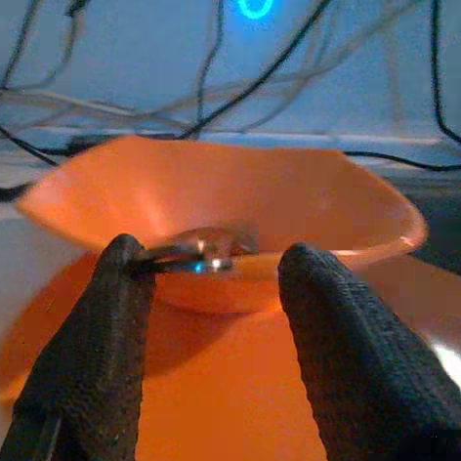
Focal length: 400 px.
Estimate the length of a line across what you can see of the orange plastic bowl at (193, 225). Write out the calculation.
True size: about 15.9 cm
Endpoints: (27, 215), (423, 241)
Size in the image = sqrt((423 - 27)^2 + (241 - 215)^2) = 397 px
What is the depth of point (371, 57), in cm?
46.8
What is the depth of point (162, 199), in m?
0.277
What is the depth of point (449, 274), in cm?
22.6
